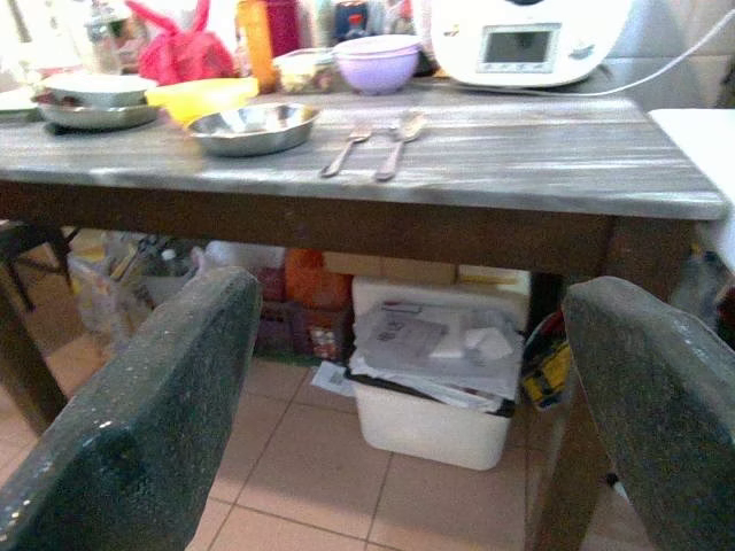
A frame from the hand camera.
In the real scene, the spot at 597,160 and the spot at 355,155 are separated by 9.6 inches, point to point.
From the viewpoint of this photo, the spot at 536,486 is 36.3 inches away.
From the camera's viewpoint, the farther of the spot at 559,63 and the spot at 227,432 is the spot at 559,63.
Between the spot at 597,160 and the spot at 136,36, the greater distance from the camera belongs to the spot at 136,36.
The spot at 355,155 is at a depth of 20.0 inches.
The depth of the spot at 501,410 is 32.0 inches.
